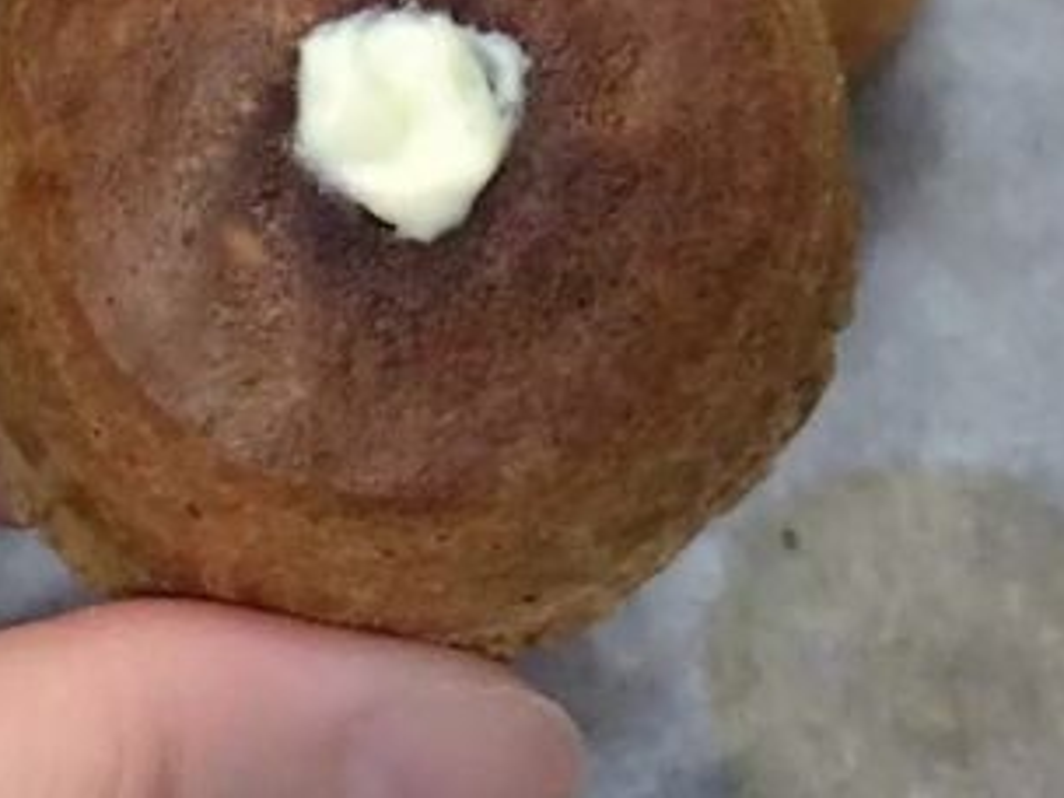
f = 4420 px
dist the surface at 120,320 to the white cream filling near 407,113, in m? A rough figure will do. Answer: 0.02 meters.
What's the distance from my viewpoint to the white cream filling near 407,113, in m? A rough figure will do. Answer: 0.26 meters.
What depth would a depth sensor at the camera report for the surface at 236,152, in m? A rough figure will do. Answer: 0.26 meters.
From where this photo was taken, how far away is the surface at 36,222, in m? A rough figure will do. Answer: 0.26 meters.
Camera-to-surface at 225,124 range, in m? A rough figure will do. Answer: 0.26 meters.
